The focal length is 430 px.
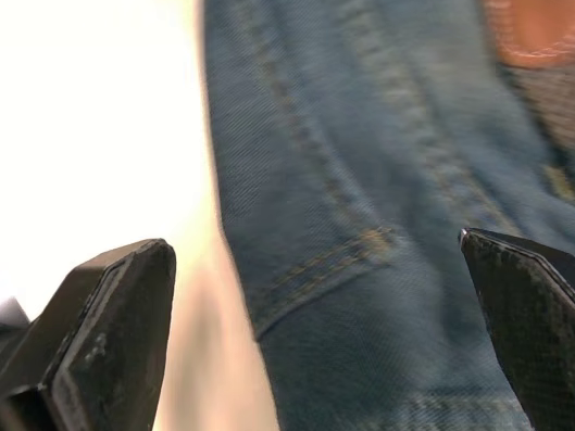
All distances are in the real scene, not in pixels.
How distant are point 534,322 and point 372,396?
0.060m

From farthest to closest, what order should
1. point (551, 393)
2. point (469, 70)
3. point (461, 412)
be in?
point (469, 70) → point (461, 412) → point (551, 393)

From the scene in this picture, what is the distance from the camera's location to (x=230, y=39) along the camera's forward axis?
17.4cm

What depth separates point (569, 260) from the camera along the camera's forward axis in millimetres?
74

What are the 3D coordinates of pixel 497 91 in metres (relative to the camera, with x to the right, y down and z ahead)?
(0.078, -0.046, 0.157)

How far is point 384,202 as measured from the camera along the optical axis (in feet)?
0.461

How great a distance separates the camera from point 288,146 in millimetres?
153

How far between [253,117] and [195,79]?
0.032 m

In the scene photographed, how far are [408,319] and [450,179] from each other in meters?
0.053

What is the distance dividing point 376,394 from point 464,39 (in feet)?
0.446

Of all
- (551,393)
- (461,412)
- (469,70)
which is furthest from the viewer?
(469,70)

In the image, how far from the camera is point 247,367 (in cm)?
14.0

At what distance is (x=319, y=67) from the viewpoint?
0.545 ft

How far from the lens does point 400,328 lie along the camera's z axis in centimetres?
12.3

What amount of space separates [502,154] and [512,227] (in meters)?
0.027

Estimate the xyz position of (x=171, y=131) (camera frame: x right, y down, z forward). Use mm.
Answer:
(-46, -33, 166)

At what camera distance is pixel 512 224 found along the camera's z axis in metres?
0.140

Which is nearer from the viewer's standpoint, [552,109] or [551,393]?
[551,393]

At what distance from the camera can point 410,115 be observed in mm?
157

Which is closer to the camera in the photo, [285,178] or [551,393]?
[551,393]

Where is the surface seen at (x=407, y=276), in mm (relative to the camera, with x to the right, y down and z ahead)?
(36, 18, 129)

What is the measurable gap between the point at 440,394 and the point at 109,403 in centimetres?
9.2

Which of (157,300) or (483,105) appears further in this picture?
(483,105)
